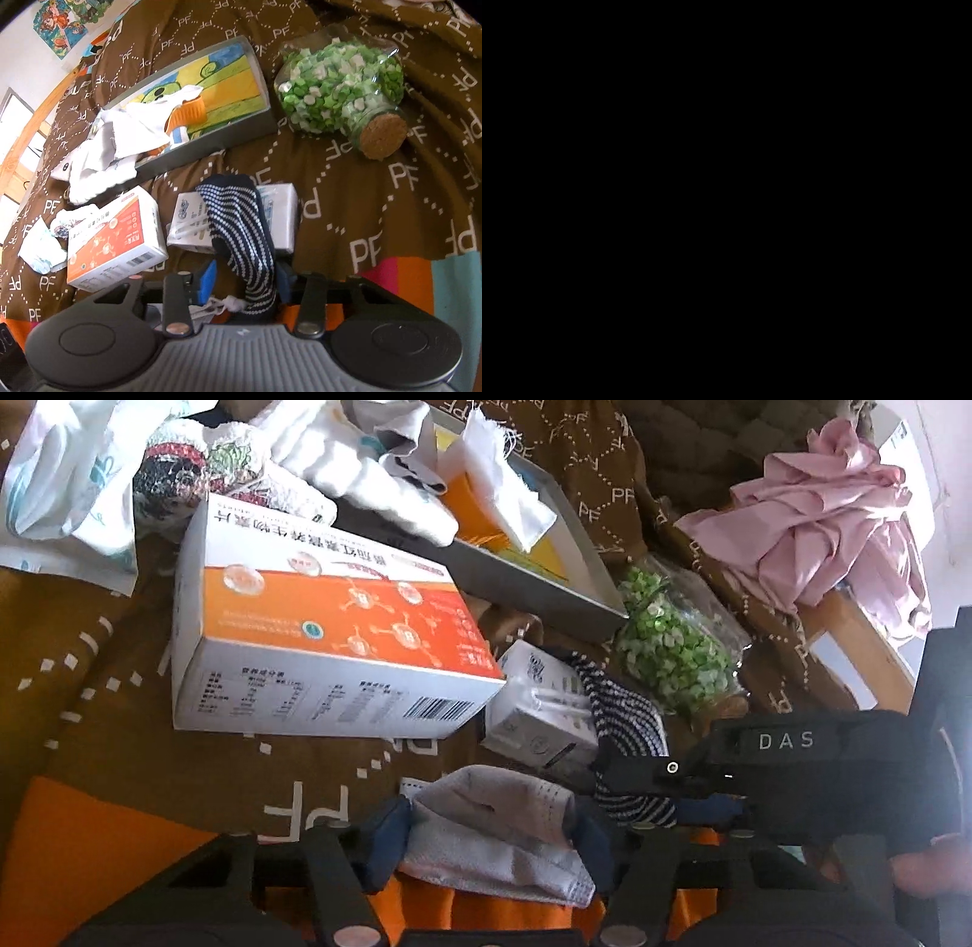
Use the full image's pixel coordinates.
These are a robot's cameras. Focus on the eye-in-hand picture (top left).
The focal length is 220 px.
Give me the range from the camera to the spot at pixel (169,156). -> 0.239 m
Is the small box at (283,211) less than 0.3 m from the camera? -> yes
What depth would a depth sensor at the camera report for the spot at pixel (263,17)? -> 0.314 m
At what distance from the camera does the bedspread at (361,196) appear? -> 0.159 m
